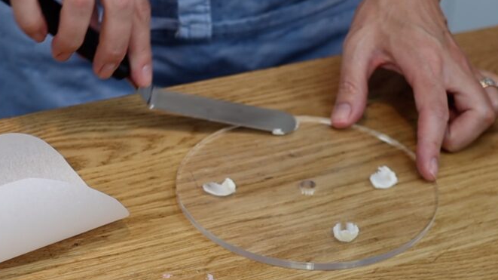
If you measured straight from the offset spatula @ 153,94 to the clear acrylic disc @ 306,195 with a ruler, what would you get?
about 12.6 cm
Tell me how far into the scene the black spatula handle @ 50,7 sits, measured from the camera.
about 79.3 cm
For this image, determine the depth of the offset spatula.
about 83.9 cm
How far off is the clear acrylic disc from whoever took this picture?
about 78.4 cm
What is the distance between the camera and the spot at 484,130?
about 85.0 cm
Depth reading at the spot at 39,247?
about 72.5 cm
